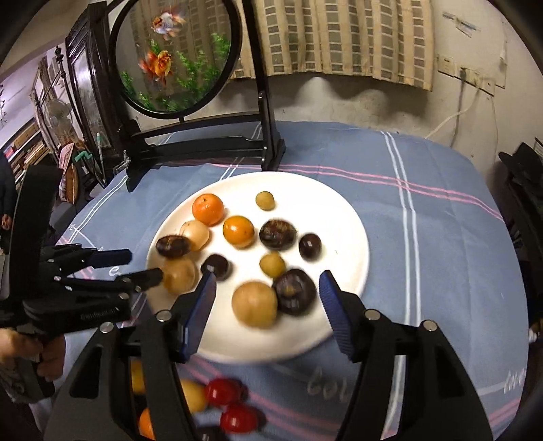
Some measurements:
The distance from the camera to the surface at (282,126) is 485 mm.
Seen from the camera, the surface at (129,149) lies at a depth of 395 mm.
The distance from the camera to the surface at (358,310) comes out to 79 mm.
distance from the surface at (170,254) to the surface at (129,149) is roughly 361 mm
The distance of the surface at (433,150) from the surface at (261,123) is about 363 mm.
The straight-line distance between the surface at (282,126) and the surface at (358,310) is 492 mm.
Of the surface at (170,254) and the surface at (261,123), the one in front from the camera's view is the surface at (170,254).
Comparing the surface at (433,150) with the surface at (259,315), the nearer to the camera is the surface at (259,315).
